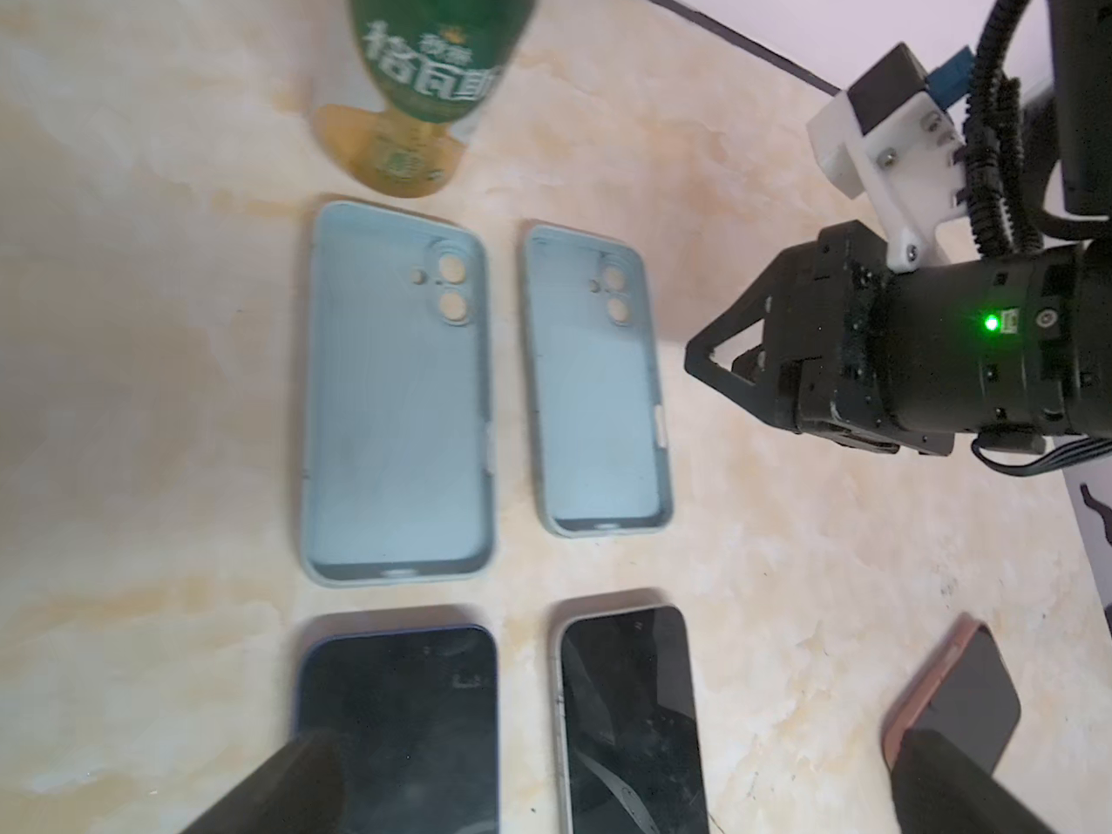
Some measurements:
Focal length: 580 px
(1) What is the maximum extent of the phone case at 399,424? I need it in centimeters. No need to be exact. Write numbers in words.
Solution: fifteen centimetres
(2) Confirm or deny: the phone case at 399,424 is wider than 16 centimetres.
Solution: no
